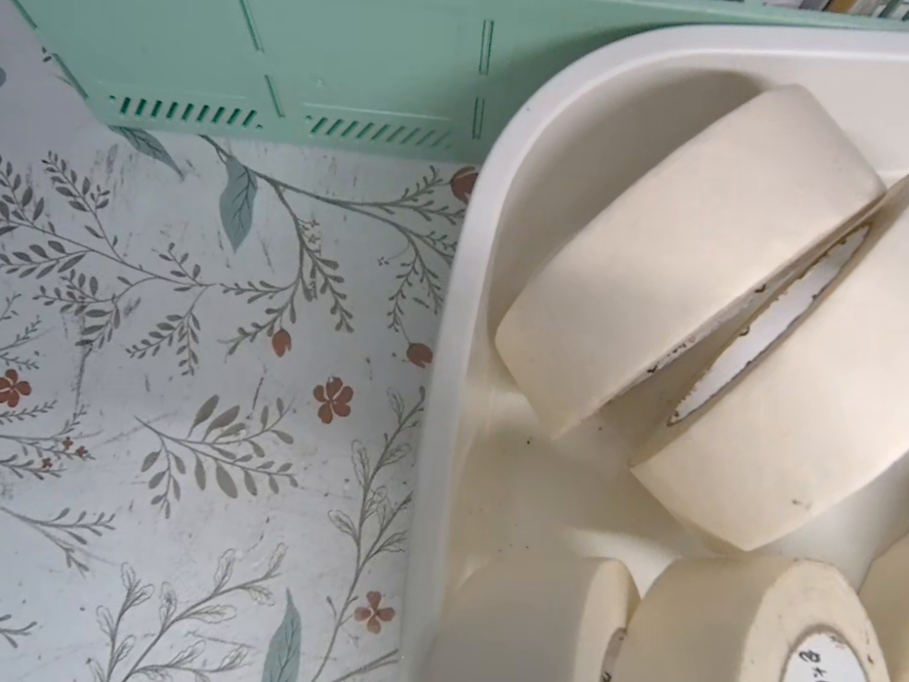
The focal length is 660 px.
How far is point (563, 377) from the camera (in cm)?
18.4
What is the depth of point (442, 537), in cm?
16.7
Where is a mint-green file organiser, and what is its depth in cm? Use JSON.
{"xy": [237, 39], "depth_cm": 22.8}
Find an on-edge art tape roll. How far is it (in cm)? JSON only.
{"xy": [752, 193], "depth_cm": 15.5}
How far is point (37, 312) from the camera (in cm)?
26.6
